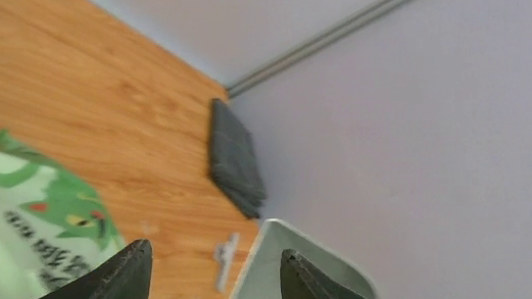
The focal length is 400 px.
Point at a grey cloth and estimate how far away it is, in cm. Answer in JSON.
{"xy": [234, 166], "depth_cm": 88.4}
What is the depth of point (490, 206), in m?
0.730
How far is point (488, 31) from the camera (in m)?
0.767
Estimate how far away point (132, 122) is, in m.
0.679
